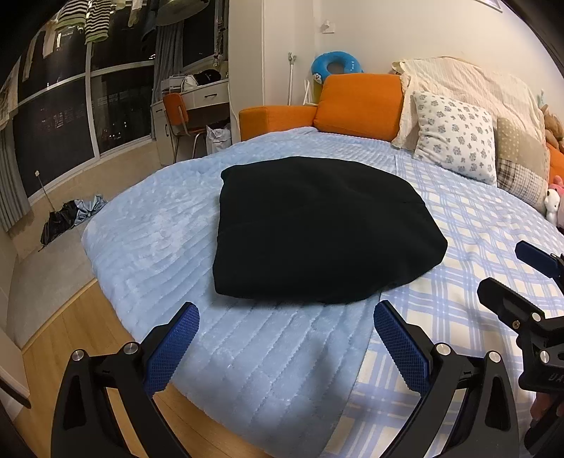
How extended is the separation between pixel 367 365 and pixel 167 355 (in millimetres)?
133

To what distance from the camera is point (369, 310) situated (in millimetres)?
173

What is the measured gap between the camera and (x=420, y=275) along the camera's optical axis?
20.4 cm

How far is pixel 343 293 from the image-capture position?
17.5cm

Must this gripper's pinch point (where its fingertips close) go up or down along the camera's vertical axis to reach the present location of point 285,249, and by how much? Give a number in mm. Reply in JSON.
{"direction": "up", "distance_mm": 28}

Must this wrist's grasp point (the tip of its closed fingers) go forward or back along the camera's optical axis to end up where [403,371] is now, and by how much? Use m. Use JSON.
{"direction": "back", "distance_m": 0.062}

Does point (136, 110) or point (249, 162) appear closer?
point (249, 162)

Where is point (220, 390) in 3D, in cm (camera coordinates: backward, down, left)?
(-11.7, 10.1, 4.3)

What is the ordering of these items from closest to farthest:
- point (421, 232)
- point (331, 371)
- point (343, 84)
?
point (331, 371) < point (421, 232) < point (343, 84)

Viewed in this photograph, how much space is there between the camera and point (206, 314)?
0.168 m

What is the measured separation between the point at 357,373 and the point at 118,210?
17.02 inches

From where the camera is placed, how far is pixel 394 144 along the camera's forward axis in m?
0.814

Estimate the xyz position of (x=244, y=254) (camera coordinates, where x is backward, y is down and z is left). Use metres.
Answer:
(-0.164, 0.010, 0.029)

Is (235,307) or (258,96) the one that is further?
(258,96)

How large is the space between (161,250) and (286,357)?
18.7 centimetres

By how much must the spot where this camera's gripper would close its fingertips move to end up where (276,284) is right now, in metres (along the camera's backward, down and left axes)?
(-0.027, -0.003, 0.005)

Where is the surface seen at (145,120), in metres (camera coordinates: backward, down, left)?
(-1.799, -1.373, 1.573)

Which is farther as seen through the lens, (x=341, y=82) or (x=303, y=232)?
(x=341, y=82)

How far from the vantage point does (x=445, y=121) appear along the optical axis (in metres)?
0.574

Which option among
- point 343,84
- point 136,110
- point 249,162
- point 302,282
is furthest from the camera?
point 136,110

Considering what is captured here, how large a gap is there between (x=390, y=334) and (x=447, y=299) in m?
0.152

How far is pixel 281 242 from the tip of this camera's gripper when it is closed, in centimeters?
5.0

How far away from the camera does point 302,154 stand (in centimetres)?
55.6

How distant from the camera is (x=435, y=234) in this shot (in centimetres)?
19.2

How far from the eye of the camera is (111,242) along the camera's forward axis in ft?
0.775

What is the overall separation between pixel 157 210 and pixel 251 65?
1169mm

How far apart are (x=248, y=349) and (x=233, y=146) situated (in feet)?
1.995
